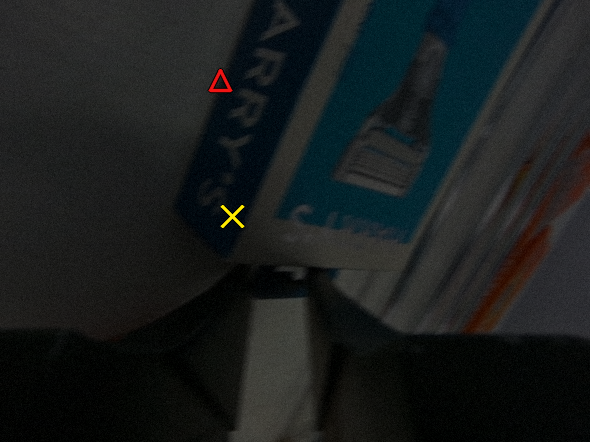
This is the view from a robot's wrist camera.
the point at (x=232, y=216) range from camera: 4.1 inches.
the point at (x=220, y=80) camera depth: 4.4 inches.
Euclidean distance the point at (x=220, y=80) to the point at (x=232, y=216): 1.7 inches.
